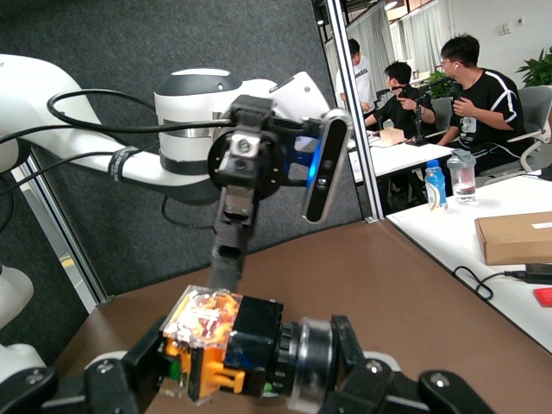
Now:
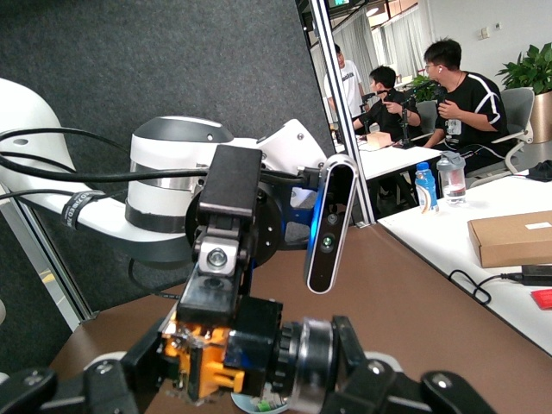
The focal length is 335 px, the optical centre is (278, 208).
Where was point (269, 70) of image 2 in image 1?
[283, 65]
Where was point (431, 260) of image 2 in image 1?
[437, 256]
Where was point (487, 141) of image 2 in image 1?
[503, 140]
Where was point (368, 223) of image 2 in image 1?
[377, 219]
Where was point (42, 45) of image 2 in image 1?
[66, 39]
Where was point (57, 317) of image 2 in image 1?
[75, 300]
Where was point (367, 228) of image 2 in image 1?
[376, 223]
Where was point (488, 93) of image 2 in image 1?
[505, 91]
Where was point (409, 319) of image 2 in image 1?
[411, 312]
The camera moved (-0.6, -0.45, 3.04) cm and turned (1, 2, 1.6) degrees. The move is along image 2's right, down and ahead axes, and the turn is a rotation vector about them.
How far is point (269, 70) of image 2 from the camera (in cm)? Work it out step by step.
Same point in image 1: (283, 65)
Lens distortion: small
Corrected for the turn = (283, 65) rotated by (-1, -2, -1.6) degrees = (267, 72)
Shift in x = 267 - 269 = -2 px, too small to triangulate
Depth by eye ≈ 125.0 cm
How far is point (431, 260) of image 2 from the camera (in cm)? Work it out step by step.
Same point in image 1: (437, 256)
Lens distortion: small
Corrected for the turn = (437, 256) rotated by (-1, -2, -1.6) degrees = (425, 257)
Shift in x = 425 - 431 = -6 px, too small to triangulate
Depth by eye ≈ 97.6 cm
